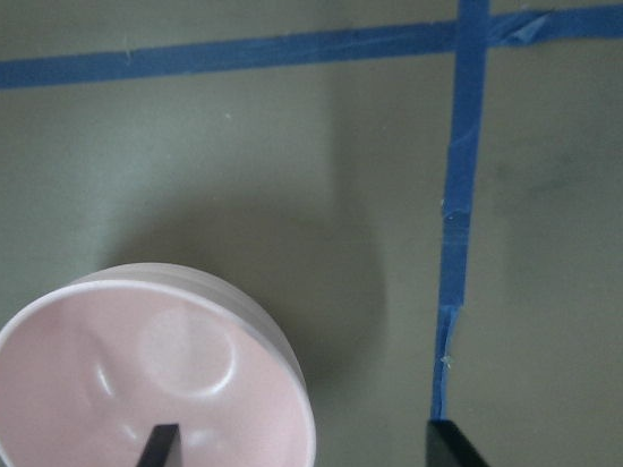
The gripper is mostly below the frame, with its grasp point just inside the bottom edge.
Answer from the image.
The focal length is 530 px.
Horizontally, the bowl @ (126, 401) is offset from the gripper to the left.
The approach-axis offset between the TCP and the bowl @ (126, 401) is 0.083 m.
